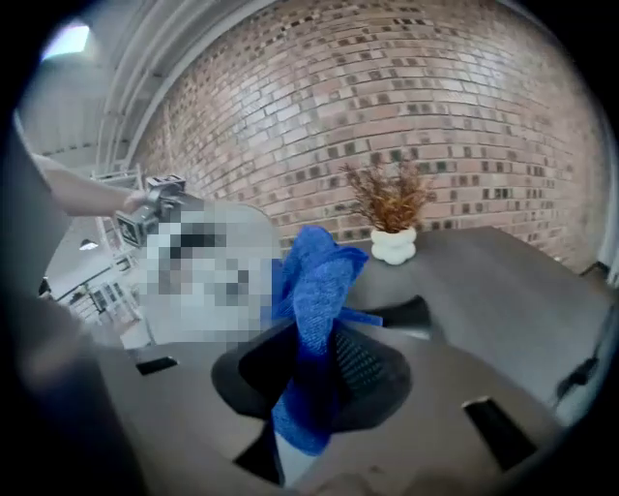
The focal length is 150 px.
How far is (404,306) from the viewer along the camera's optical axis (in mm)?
206

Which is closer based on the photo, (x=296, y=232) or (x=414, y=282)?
(x=414, y=282)

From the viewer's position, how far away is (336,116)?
0.475 m

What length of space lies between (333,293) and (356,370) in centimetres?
5.0

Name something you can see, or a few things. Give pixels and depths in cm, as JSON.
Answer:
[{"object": "cloth", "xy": [315, 282], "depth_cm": 10.1}, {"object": "plant", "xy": [391, 207], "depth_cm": 25.9}]

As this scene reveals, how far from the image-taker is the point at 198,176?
0.799 metres

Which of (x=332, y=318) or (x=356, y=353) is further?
(x=332, y=318)

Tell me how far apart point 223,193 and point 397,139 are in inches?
36.41

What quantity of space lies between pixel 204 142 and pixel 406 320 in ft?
4.028

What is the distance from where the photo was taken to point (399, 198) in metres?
0.240

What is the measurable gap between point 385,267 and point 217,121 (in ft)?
3.646

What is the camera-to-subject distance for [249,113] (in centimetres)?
56.2

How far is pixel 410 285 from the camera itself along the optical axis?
252mm

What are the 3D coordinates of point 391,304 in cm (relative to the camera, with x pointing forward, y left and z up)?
(22.6, -14.2, -10.5)

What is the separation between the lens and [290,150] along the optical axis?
583 mm

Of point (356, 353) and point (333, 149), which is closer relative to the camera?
point (356, 353)

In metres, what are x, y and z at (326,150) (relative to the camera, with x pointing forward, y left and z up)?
(0.543, -0.068, 0.390)

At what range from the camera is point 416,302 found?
0.206 meters
